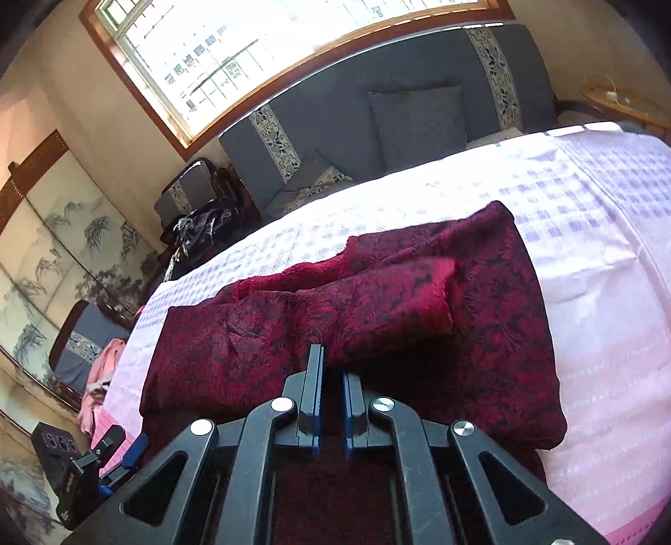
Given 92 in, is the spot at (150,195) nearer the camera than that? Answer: yes
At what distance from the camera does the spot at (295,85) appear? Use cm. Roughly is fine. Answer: around 91 cm
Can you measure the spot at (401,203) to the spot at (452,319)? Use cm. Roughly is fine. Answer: around 20 cm
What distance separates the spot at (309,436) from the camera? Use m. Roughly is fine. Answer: around 0.07 m
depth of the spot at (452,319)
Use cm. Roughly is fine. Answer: around 14 cm
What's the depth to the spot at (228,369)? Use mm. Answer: around 193 mm
